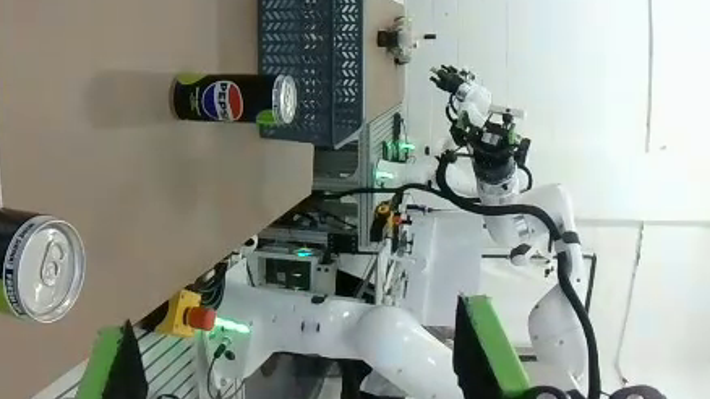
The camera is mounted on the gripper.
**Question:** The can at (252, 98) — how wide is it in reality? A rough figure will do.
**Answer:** Maybe 5 cm.

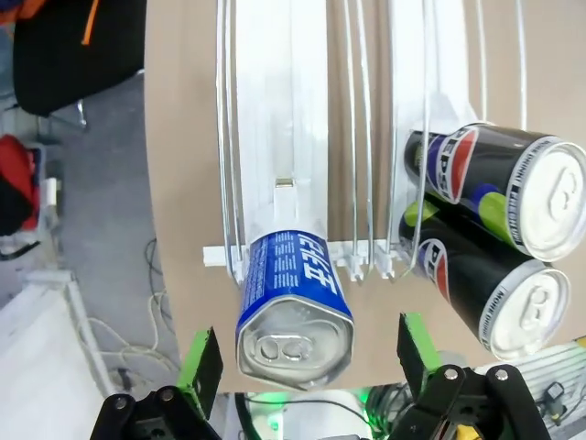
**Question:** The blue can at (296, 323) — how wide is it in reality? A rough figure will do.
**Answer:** Maybe 5 cm.

